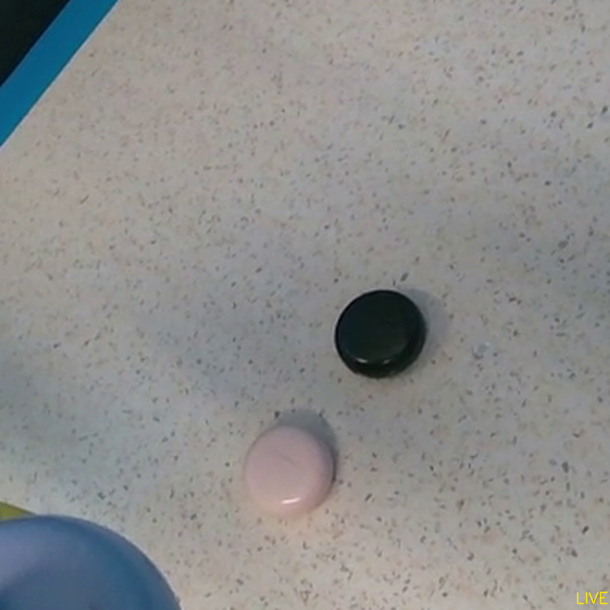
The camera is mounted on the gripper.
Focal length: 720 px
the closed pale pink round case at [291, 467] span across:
0.047 meters
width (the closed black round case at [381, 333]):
0.048 meters
